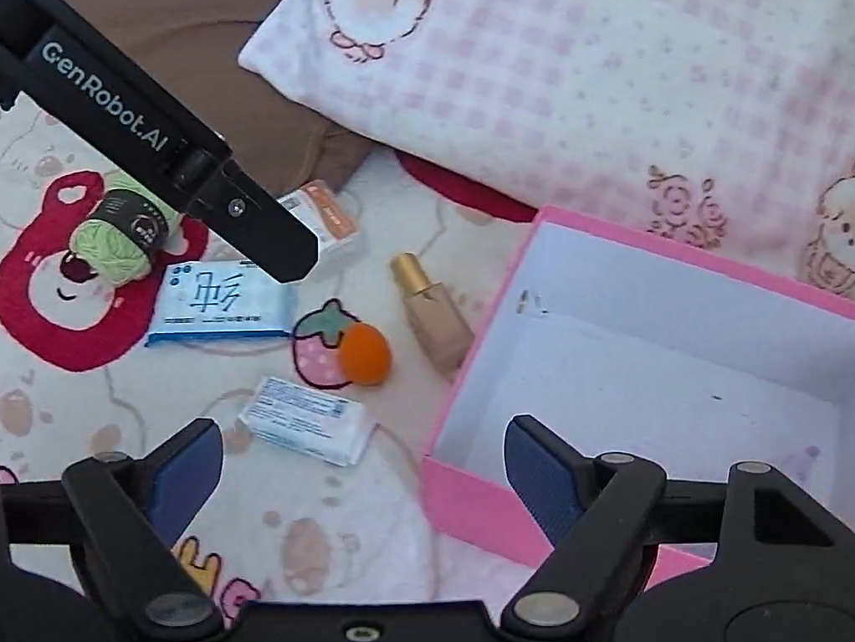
Scanning sideways across the image, starting from which edge, right or left, would the pink-checked pillow near (579, 1) turn up sooner?
(A) left
(B) right

(B) right

Which direction, right or left, would a camera pan that heads away from the pink-checked pillow near (579, 1)?
(A) right
(B) left

(B) left

